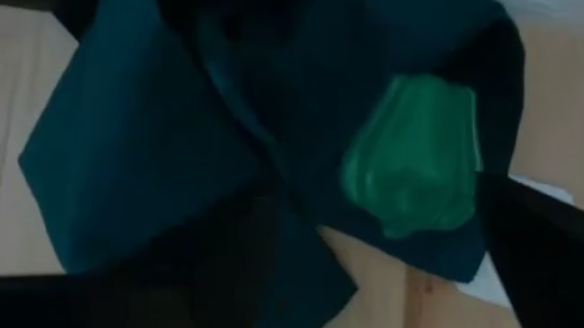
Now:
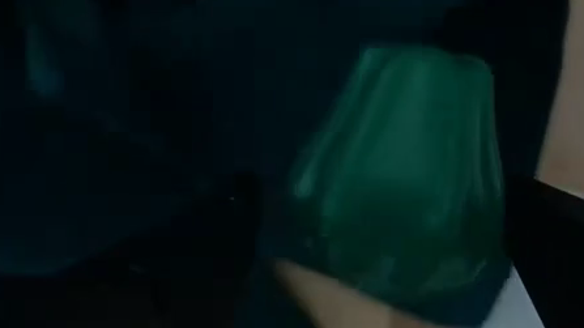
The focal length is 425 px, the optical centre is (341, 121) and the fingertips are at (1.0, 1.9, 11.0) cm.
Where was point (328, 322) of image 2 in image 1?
[359, 277]
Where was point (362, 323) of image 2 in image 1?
[385, 278]
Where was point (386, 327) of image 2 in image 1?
[402, 282]
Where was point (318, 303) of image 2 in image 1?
[353, 263]
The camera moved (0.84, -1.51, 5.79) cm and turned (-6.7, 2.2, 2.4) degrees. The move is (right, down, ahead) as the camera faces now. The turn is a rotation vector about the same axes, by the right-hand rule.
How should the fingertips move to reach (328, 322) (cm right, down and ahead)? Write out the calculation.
Match in image 1: (359, 277)
Lens distortion: small
Corrected for the turn = (359, 277) rotated by (6.7, -2.2, -2.4) degrees = (348, 222)
Shift in y = 222 - 322 = -100 px
Pixels from centre = 222 - 121 = 101 px
Depth = (focal length * move down - pixels from centre * move ahead) / shift = (425 * (-1.51) - 101 * 5.79) / (-100) = (-641.75 - 584.79) / (-100) = -1226.54 / (-100) = 12.3 cm
Right of the camera = (x - centre x) * depth / focal length = (328 - 341) * 12.3 / 425 = -0.4 cm
Down from the camera = (y - centre y) * depth / focal length = (322 - 121) * 12.3 / 425 = 5.8 cm
Offset = (right, down, depth) - fingertips = (-0.4, 5.8, 12.3) - (1.0, 1.9, 11.0) = (-1.4, 3.9, 1.3) cm
Is that point where the fingertips would close? no
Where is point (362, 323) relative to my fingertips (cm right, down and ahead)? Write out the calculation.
Match in image 1: (385, 278)
Lens distortion: small
Corrected for the turn = (385, 278) rotated by (6.7, -2.2, -2.4) degrees = (373, 222)
Shift in y = 222 - 323 = -101 px
Pixels from centre = 222 - 121 = 101 px
Depth = (focal length * move down - pixels from centre * move ahead) / shift = (425 * (-1.51) - 101 * 5.79) / (-101) = (-641.75 - 584.79) / (-101) = -1226.54 / (-101) = 12.1 cm
Right of the camera = (x - centre x) * depth / focal length = (362 - 341) * 12.1 / 425 = 0.6 cm
Down from the camera = (y - centre y) * depth / focal length = (323 - 121) * 12.1 / 425 = 5.8 cm
Offset = (right, down, depth) - fingertips = (0.6, 5.8, 12.1) - (1.0, 1.9, 11.0) = (-0.4, 3.9, 1.1) cm
Is that point where the fingertips would close? no
